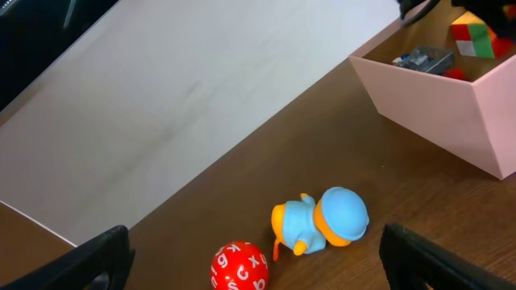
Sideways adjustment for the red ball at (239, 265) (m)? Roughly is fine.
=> Roughly 0.02 meters to the left.
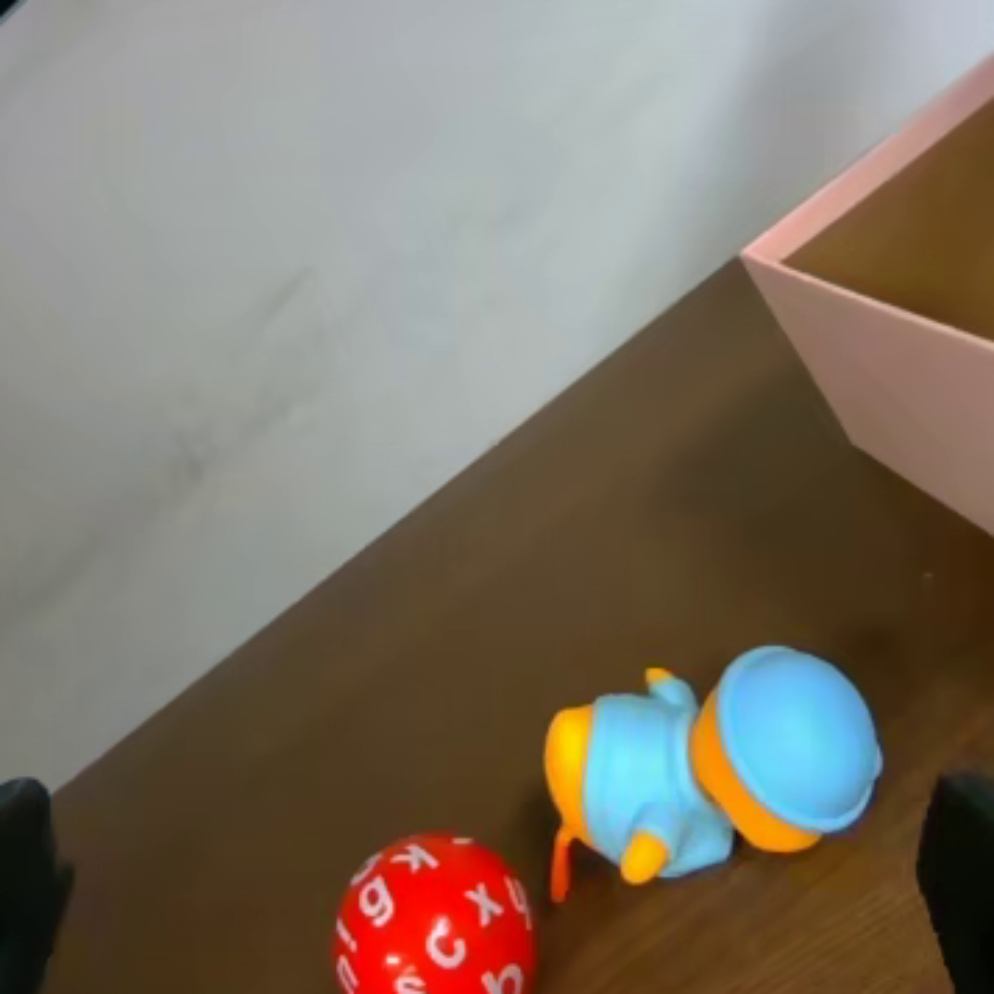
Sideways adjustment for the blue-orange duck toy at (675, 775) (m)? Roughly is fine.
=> Roughly 0.05 meters to the right.
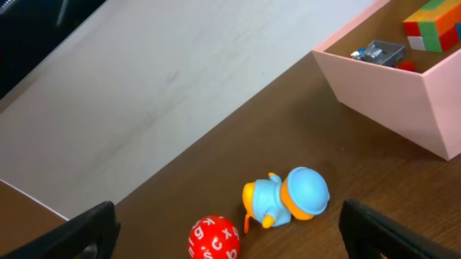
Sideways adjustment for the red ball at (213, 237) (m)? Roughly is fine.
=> Roughly 0.02 meters to the left.
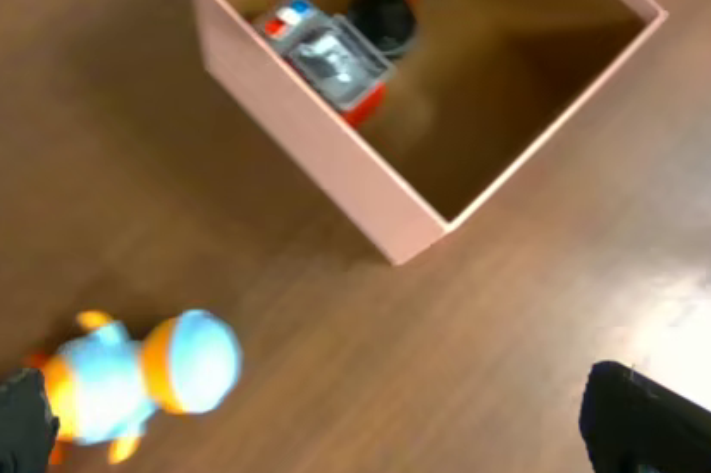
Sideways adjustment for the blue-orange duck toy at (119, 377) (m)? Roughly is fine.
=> Roughly 0.11 meters to the left.
